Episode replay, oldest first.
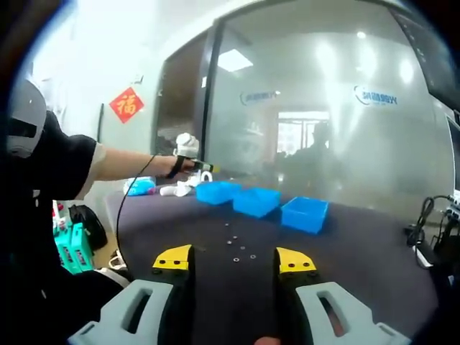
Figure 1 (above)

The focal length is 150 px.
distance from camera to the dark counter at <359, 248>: 24 centimeters
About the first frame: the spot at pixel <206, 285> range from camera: 18 centimeters
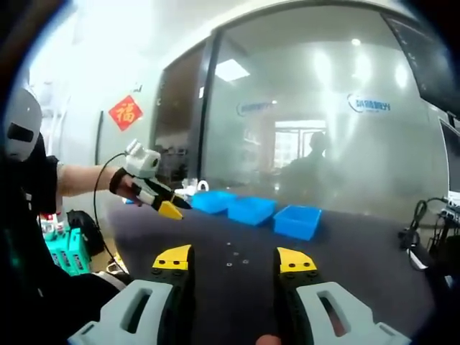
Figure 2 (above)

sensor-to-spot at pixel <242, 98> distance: 86 centimeters
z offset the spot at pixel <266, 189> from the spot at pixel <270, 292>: 63 centimeters
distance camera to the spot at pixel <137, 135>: 145 centimeters
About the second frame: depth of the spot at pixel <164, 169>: 158 centimeters
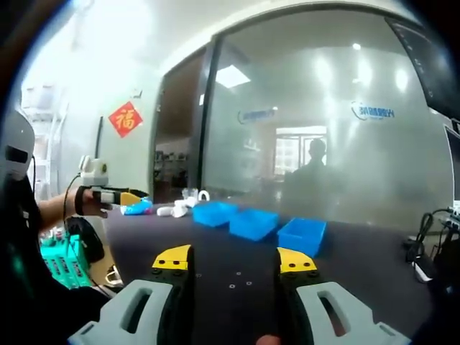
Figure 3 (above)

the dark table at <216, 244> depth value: 40 centimeters
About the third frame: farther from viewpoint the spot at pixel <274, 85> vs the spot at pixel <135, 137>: the spot at pixel <135, 137>
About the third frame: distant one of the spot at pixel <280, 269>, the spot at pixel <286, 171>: the spot at pixel <286, 171>
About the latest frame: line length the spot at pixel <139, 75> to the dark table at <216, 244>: 204 centimeters
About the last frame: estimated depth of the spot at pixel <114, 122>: 120 centimeters
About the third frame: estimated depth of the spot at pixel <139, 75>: 127 centimeters
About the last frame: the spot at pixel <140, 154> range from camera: 151 centimeters
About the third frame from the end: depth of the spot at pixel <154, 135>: 159 centimeters
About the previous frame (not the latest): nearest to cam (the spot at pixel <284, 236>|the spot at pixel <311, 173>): the spot at pixel <284, 236>
